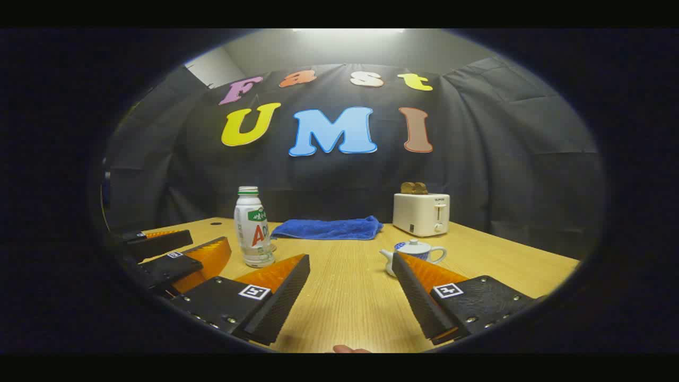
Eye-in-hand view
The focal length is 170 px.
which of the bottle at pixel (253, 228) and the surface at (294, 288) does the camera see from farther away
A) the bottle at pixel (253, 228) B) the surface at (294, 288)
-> A)
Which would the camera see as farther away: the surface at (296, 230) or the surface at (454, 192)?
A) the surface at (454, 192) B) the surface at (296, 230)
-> A)
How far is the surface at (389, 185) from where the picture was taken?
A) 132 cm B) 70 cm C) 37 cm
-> B)
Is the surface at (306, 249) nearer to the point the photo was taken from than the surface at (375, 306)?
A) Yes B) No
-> B)
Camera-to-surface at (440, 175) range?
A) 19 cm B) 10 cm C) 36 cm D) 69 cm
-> D)
